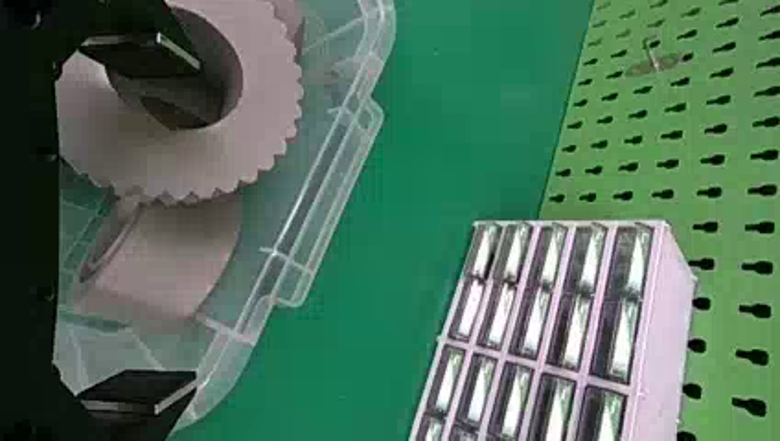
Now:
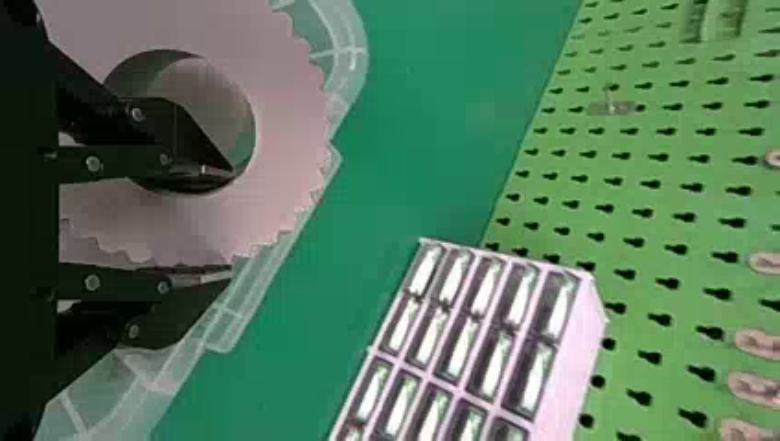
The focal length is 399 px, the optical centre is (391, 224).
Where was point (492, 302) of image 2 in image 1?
[560, 270]
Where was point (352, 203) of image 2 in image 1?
[400, 189]
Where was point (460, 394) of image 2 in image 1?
[542, 368]
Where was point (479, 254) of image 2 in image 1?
[538, 224]
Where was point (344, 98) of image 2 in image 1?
[379, 55]
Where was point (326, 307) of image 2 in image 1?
[389, 296]
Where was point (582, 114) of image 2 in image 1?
[623, 78]
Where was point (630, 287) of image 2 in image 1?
[714, 240]
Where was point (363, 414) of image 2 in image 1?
[442, 404]
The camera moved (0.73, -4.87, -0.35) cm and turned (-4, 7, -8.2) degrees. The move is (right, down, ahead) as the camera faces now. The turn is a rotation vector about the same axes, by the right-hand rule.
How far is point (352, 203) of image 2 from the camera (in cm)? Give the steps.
In image 1: (400, 189)
Lens distortion: small
With the camera's turn undone = (400, 189) rotated by (4, -7, 8.2) degrees = (358, 159)
Disparity in y = 159 - 203 = -44 px
Pixels from centre = 159 - 224 = -65 px
Depth = (focal length × move down - pixels from centre × move ahead) / disparity = (399 × (-4.87) - (-65) × (-0.35)) / (-44) = (-1943.13 - 22.75) / (-44) = -1965.88 / (-44) = 44.7 cm
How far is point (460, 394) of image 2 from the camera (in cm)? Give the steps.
In image 1: (542, 368)
Lens distortion: small
With the camera's turn undone = (542, 368) rotated by (4, -7, 8.2) degrees = (467, 348)
Disparity in y = 348 - 394 = -46 px
Pixels from centre = 348 - 224 = 124 px
Depth = (focal length × move down - pixels from centre × move ahead) / disparity = (399 × (-4.87) - 124 × (-0.35)) / (-46) = (-1943.13 - (-43.4)) / (-46) = -1899.73 / (-46) = 41.3 cm
